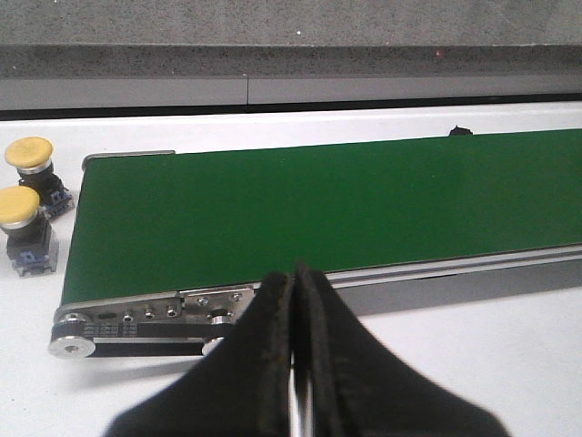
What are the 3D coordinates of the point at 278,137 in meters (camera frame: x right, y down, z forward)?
(-0.016, -0.076, 0.553)

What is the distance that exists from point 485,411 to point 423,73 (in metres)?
0.595

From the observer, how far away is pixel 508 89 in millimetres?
652

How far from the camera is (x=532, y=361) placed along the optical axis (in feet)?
1.198

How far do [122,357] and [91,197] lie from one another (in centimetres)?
13.2

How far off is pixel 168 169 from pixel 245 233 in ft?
0.325

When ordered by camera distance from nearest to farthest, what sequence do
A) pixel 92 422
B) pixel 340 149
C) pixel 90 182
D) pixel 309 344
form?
pixel 309 344 → pixel 92 422 → pixel 90 182 → pixel 340 149

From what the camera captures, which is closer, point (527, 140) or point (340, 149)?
point (340, 149)

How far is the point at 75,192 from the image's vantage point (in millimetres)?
457

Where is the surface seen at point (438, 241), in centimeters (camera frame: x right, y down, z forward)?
(11.9, 3.5, 36.1)

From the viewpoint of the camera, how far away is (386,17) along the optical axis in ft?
1.942

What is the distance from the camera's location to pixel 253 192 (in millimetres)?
384

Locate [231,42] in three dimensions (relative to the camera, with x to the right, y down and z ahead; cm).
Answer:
(-6.9, -17.9, 51.3)

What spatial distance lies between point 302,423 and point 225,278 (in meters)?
0.229

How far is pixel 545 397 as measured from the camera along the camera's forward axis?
34.5 cm

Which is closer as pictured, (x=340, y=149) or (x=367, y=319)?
(x=367, y=319)

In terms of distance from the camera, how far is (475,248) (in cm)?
35.9

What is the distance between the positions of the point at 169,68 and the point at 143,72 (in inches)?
1.19

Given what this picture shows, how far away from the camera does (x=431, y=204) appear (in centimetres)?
39.0

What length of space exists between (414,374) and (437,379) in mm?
319

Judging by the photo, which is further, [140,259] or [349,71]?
[349,71]

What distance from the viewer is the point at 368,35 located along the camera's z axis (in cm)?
55.6

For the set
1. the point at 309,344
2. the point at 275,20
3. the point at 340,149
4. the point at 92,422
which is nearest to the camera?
the point at 309,344
